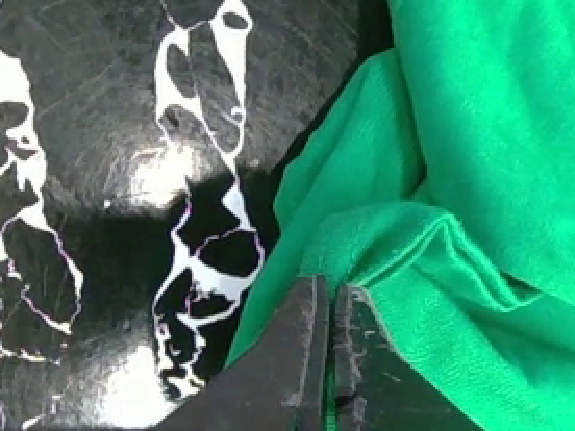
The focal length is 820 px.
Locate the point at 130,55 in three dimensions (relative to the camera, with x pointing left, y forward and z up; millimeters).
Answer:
(39, 207, 40)

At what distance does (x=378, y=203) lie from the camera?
21.4 centimetres

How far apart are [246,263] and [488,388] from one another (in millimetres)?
71

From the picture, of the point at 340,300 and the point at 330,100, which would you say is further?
the point at 330,100

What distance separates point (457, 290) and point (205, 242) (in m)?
0.068

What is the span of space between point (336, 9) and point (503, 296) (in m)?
0.091

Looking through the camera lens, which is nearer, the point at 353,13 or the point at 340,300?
the point at 340,300

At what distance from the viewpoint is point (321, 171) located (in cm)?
21.6

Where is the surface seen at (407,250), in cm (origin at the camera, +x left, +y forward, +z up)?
(-2.7, 18.1, -0.8)

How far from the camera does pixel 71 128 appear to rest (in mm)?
203

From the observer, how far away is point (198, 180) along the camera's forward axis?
21.5cm

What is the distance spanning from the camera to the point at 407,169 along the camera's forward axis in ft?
0.704

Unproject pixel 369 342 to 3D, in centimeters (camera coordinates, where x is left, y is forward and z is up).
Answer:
(-1.1, 11.2, -1.8)

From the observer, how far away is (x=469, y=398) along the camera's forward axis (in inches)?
7.89

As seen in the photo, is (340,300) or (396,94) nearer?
(340,300)

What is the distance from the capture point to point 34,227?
20.3cm

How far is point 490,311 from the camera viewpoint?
0.204 metres

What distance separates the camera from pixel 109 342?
0.212 m

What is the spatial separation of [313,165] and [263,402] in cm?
13.4

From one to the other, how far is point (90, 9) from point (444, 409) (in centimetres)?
15.0
